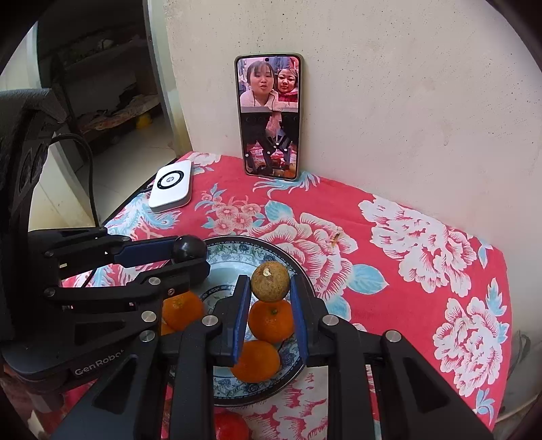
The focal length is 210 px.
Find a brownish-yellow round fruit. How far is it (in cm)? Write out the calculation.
Position in the image: (270, 284)
Opposite edges: (270, 260), (270, 302)
Apparent size = 302 − 260 = 42 px
True size ≈ 2.4 cm
Distance = focal length × true size / apparent size = 210 × 2.4 / 42 = 12.0 cm
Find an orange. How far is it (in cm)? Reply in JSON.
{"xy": [271, 322], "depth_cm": 12.8}
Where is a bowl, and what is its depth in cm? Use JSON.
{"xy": [237, 242], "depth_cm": 19.4}
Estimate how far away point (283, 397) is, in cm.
11.4
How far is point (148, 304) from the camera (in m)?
0.085
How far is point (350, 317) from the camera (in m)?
0.152
